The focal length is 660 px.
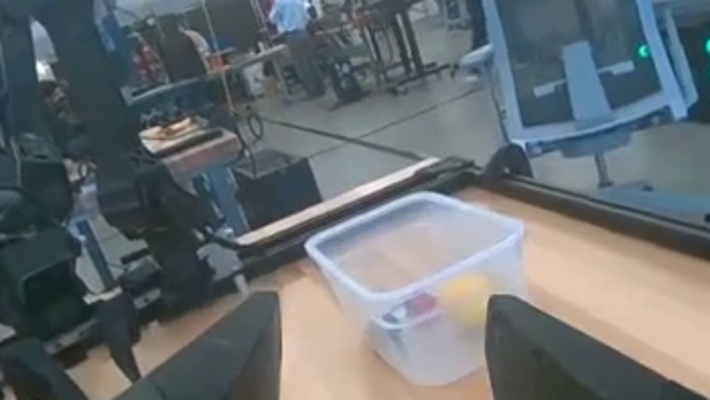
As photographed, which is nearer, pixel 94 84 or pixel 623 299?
pixel 623 299

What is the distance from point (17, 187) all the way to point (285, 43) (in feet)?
15.219

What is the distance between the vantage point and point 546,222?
67.6 cm

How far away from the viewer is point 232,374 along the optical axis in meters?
0.073

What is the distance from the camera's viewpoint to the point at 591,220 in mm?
632

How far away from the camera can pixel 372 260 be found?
0.585 metres

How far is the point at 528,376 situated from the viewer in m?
0.091

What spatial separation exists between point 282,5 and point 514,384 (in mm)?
5180

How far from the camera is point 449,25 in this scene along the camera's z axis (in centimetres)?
510.9

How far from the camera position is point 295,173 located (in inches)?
108.17

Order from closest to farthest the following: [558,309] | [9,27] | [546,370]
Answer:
[546,370] < [558,309] < [9,27]

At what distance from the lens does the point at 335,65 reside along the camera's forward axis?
5126 mm

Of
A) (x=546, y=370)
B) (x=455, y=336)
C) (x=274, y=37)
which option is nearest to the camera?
(x=546, y=370)

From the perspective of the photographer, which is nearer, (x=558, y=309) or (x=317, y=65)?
(x=558, y=309)

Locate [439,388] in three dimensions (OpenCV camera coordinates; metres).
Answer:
(0.058, 0.132, 0.456)

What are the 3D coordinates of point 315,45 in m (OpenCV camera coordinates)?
(-0.313, -1.189, 5.088)

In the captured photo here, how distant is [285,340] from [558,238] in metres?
0.279

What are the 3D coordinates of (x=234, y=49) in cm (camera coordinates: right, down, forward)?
(-92.9, -114.6, 500.5)

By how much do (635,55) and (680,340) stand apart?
200.7cm

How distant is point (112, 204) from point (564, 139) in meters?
1.895

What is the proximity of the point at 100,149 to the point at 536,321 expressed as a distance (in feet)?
2.190

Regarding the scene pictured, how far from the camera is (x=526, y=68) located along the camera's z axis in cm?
229.1

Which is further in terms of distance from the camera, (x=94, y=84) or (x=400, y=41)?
(x=400, y=41)
